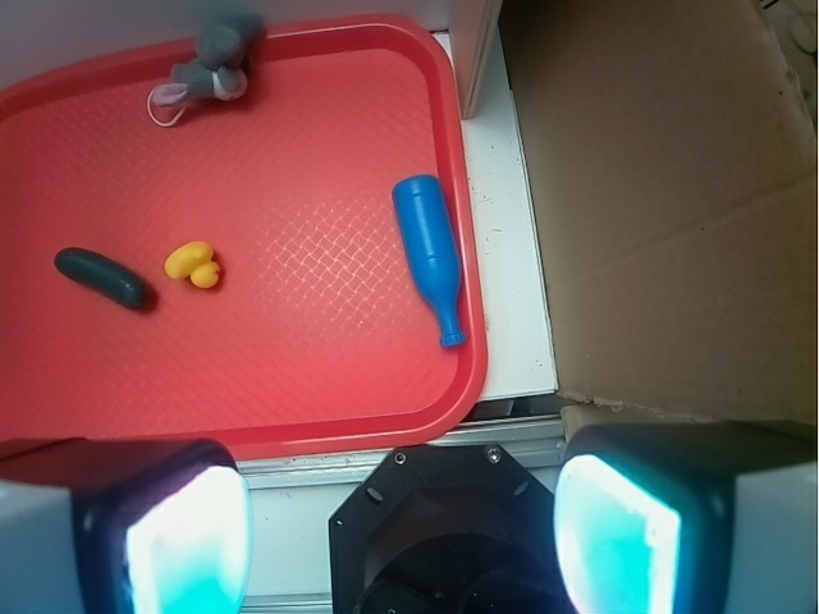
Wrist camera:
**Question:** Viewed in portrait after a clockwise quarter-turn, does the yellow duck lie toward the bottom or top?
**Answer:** Top

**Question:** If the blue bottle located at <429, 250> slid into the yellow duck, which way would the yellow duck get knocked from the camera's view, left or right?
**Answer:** Left

